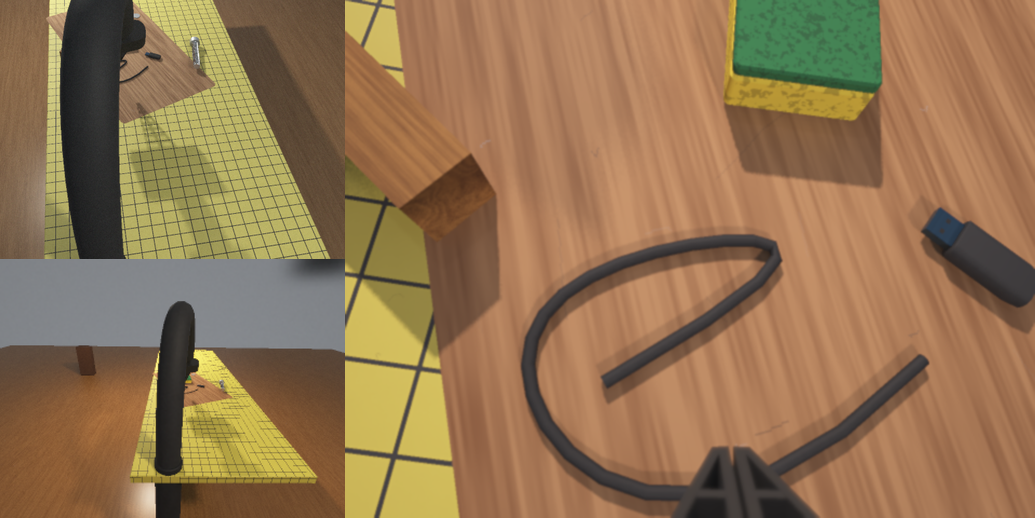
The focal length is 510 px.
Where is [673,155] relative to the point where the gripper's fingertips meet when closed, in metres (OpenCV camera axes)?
(-0.015, -0.085, 0.100)

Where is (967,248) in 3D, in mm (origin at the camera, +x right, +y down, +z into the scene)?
(107, -4, 198)

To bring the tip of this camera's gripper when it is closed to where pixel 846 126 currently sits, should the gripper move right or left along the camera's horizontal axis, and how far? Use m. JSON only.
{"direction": "right", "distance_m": 0.058}

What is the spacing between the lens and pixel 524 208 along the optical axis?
0.632 ft

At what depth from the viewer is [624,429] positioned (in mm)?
175

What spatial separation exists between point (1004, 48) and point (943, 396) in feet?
0.543

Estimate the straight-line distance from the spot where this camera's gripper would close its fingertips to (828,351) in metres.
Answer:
0.095

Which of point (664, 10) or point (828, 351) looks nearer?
point (828, 351)

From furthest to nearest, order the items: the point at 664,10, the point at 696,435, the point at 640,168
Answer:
the point at 664,10, the point at 640,168, the point at 696,435

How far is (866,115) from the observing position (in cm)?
22.1

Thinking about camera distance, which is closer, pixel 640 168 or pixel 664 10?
pixel 640 168

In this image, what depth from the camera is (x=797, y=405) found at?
183 mm

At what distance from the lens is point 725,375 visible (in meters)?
0.183

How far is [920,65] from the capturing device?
9.14 inches

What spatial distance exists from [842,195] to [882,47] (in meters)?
0.078

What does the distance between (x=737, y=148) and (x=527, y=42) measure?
98 millimetres

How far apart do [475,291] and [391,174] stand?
0.156 feet

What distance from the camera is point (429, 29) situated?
0.688ft

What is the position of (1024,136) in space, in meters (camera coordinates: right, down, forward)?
(0.148, -0.054, 0.227)

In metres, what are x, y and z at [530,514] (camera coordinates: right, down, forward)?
(-0.051, 0.082, 0.164)

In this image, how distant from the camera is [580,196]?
19.7 cm

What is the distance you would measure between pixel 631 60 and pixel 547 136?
49 mm

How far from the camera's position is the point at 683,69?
0.714 feet

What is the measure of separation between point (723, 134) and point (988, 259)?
0.114 m

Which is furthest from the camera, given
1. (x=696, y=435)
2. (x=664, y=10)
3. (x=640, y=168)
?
(x=664, y=10)
